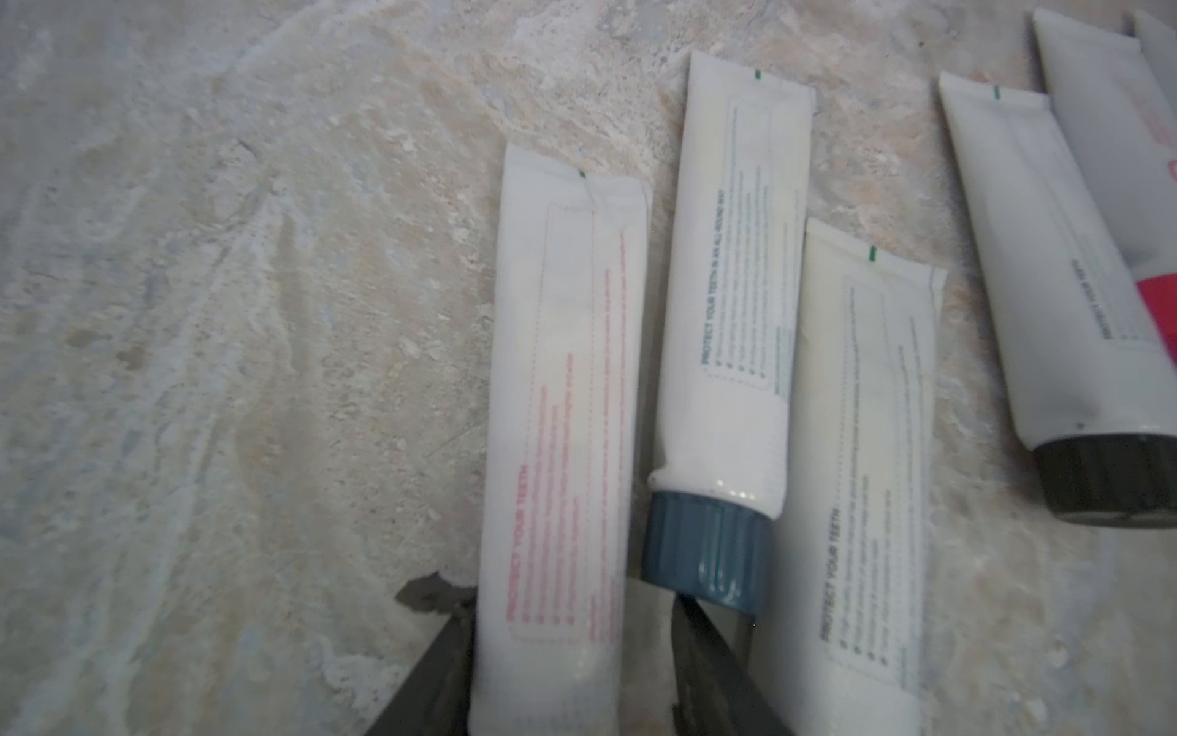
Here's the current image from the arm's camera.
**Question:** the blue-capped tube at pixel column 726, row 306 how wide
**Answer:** 3.4 centimeters

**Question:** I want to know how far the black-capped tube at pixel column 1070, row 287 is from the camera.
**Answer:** 12.6 centimeters

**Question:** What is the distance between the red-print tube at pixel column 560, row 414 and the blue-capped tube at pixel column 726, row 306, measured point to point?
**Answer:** 5.2 centimeters

